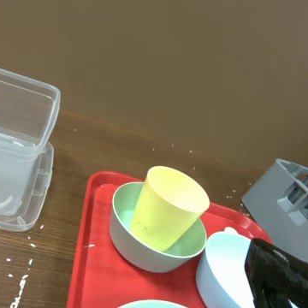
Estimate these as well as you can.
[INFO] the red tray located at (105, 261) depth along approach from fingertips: 150 millimetres
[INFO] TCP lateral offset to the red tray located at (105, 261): 8 millimetres to the left
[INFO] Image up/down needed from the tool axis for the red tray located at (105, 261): down
